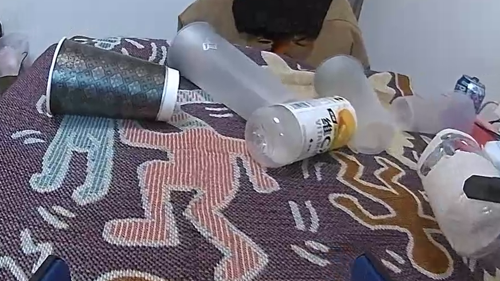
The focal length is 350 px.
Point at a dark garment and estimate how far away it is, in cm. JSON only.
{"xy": [274, 4], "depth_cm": 97.3}
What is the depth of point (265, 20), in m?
0.994
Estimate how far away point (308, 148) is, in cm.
34.6
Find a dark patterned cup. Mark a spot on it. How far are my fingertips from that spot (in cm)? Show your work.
Where the fingertips would meet: at (208, 250), depth ≈ 13.1 cm
Dark patterned cup: at (89, 79), depth ≈ 33.8 cm
Ahead = object depth - fingertip depth = 33.8 - 13.1 = 20.7 cm
Right of the fingertips ≈ -12.1 cm
Down from the fingertips ≈ -11.5 cm
Distance = √(ahead² + right² + down²) = √(20.7² + (-12.1)² + (-11.5)²) = 26.6 cm
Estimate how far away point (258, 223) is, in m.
0.294
